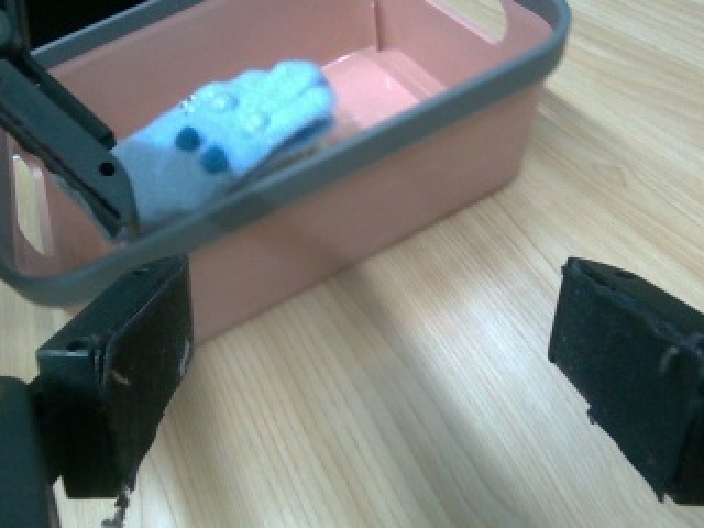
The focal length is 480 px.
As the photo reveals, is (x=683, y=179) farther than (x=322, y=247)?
Yes

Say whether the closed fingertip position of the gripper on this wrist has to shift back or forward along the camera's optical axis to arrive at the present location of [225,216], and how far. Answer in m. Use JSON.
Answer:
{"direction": "forward", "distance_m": 0.066}

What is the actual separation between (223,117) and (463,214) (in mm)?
138

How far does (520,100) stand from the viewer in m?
0.219

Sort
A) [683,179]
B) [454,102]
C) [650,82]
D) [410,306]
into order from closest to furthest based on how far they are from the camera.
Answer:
[454,102] → [410,306] → [683,179] → [650,82]

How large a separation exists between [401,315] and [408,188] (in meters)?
0.062

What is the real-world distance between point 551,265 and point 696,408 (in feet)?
0.610

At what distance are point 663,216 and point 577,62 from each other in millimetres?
135

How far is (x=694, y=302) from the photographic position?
0.732 feet

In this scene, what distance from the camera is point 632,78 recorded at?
312mm

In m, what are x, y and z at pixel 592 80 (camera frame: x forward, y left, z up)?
(0.317, -0.155, 0.119)

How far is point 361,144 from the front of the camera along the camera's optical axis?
0.187 meters

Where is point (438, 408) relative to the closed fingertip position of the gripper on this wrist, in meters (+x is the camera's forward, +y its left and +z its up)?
(0.098, -0.035, -0.056)

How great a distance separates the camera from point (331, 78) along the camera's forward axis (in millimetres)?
353

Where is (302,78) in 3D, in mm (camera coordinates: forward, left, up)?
(231, 24, 90)

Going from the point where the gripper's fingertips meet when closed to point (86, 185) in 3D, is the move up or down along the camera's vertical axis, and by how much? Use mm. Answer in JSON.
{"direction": "up", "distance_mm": 22}

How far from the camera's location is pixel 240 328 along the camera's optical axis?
0.247m

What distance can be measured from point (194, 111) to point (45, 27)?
38.5cm

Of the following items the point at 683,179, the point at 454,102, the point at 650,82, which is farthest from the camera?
the point at 650,82

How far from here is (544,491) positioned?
0.188 metres

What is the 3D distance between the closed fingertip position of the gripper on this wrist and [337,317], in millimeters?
132

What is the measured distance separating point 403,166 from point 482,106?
0.040 meters

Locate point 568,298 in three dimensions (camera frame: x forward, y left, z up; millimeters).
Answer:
(93, -41, -6)

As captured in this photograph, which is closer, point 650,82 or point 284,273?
point 284,273

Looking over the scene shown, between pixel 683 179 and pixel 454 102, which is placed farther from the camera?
pixel 683 179

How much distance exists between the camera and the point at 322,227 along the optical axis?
0.713 ft

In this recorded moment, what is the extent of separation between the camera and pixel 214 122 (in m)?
0.232
